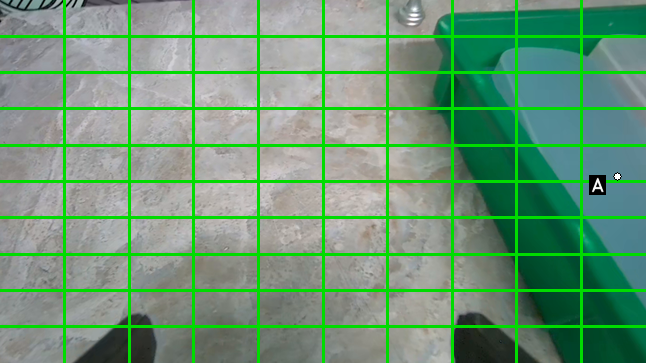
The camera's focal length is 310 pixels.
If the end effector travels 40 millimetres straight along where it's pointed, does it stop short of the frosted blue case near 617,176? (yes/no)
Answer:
yes
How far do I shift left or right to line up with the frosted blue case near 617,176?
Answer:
right 189 millimetres
